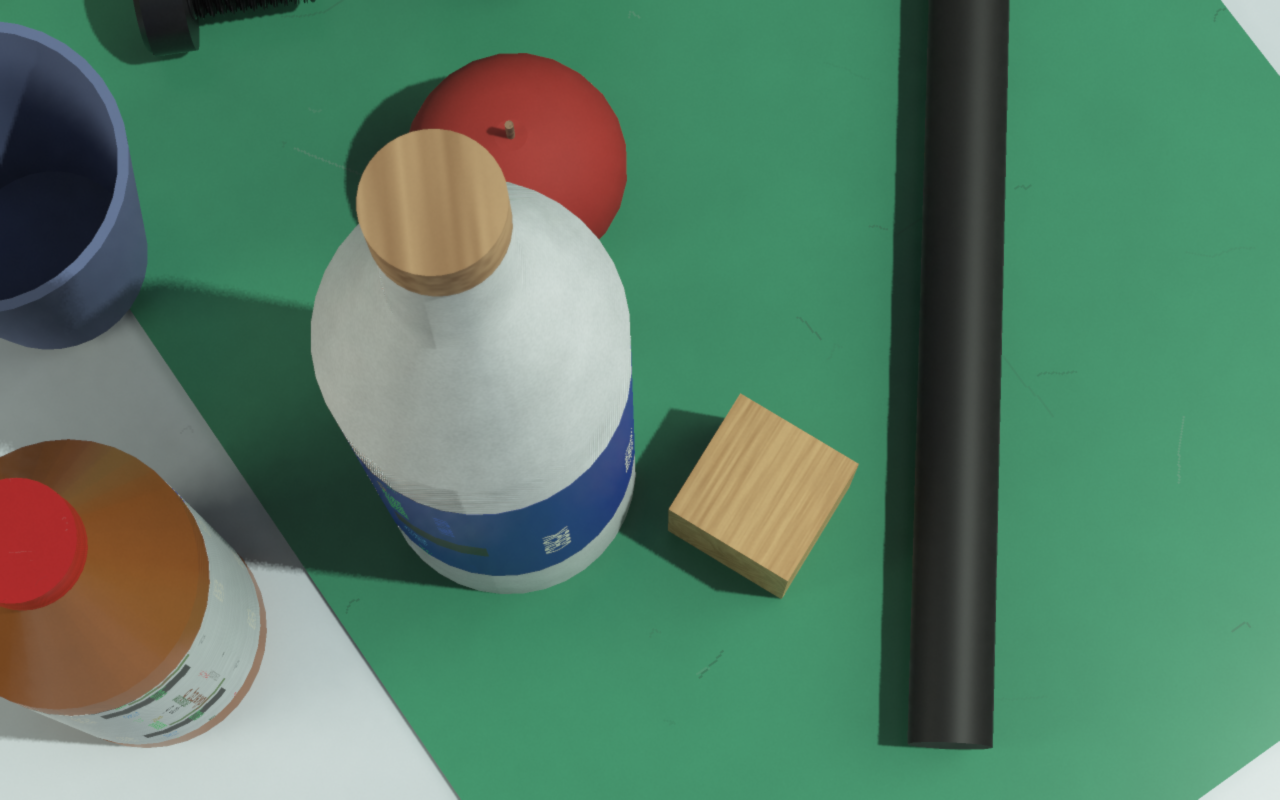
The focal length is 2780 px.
Range to the block near [760, 496]? Tell me briefly.
The block near [760, 496] is at a depth of 79.8 centimeters.
Checking: how far is the bottle near [479, 366] from my camera right now? Tell me briefly.
The bottle near [479, 366] sits 61.1 centimeters from the camera.
The point at [917, 740] — depth? Answer in a sentence.
The distance between the camera and the point at [917, 740] comes out to 80.4 centimeters.
Can you tell how far the point at [475, 88] is from the camera? Answer in a sentence.
From the lens, the point at [475, 88] is about 80.6 centimeters away.
Need depth of the point at [1215, 277] from the camera. Answer in a sentence.
The distance between the camera and the point at [1215, 277] comes out to 85.2 centimeters.
I want to know how far the point at [484, 676] is from the camera. Tell me briefly.
The point at [484, 676] is at a depth of 82.8 centimeters.
What's the distance to the point at [583, 186] from the camera position? Tell me briefly.
The depth at the point at [583, 186] is 80.4 centimeters.
Is the camera more than 60 centimeters away from the point at [82, 173]? Write 1 for yes and 0 for no.
1
